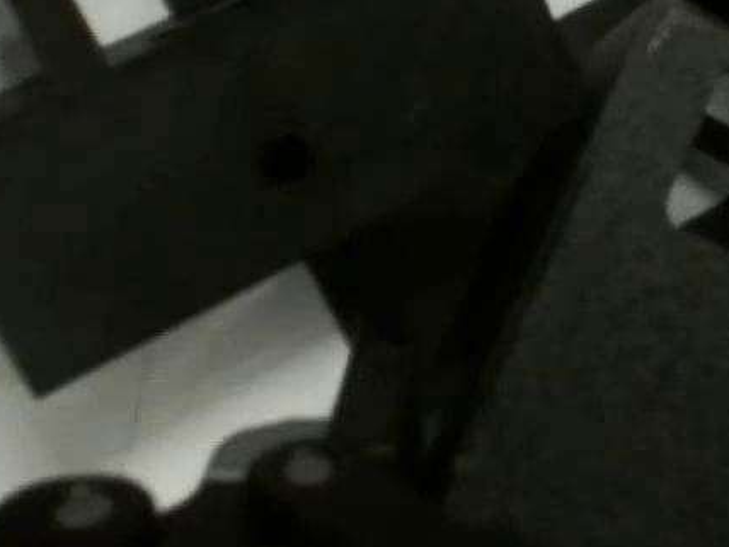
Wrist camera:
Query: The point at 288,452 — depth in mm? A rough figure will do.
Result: 120
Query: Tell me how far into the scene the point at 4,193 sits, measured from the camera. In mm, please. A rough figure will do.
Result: 147
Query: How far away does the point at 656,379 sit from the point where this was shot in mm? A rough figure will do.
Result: 155
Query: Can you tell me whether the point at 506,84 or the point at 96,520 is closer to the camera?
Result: point at 96,520
